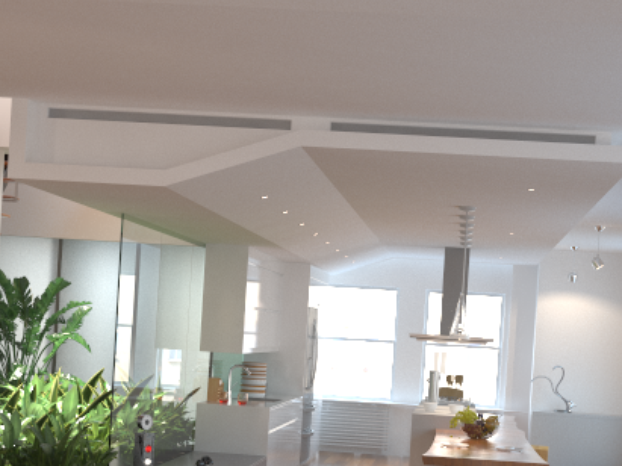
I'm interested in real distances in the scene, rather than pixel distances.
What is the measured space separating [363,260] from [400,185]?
24.1 ft

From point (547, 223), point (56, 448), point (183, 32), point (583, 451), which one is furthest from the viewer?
point (583, 451)

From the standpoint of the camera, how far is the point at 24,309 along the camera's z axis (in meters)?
12.1

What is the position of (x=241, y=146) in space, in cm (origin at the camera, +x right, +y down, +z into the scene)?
(-38, -48, 755)

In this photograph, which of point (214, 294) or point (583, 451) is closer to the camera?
point (214, 294)

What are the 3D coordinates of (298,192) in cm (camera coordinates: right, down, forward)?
(-8, -26, 910)

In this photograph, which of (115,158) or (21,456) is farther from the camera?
(21,456)

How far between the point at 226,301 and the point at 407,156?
16.5 feet

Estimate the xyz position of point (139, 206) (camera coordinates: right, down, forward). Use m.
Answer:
(-1.11, -0.16, 8.84)

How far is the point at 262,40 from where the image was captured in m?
5.63

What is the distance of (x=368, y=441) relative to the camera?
56.0ft

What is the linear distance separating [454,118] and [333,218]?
3.93m

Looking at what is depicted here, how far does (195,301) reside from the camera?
12.0 meters

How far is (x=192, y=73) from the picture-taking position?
6.47 m

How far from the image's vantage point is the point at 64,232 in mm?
13062

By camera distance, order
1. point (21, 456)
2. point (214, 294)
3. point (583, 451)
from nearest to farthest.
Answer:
point (21, 456) < point (214, 294) < point (583, 451)

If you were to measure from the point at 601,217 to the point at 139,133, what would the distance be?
565cm

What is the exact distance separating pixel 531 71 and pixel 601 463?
35.3 ft

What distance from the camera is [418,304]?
17.1 m

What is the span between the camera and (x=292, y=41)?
5618 mm

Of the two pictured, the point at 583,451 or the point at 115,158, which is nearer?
the point at 115,158

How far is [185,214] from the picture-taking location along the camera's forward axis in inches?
362

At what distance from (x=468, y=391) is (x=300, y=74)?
11.3 m
